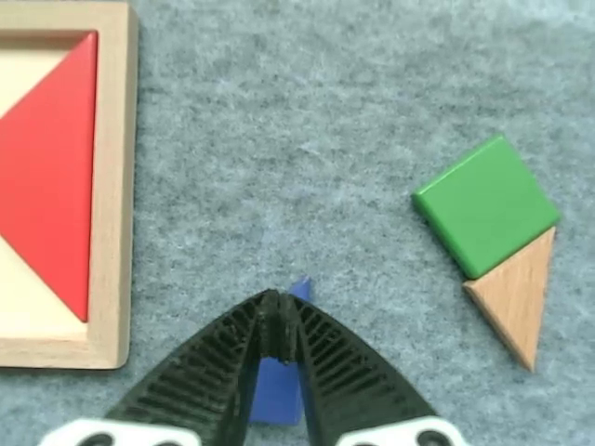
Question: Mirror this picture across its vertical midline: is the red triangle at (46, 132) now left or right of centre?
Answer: right

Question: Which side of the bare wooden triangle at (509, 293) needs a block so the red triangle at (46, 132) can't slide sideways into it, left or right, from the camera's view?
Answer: left

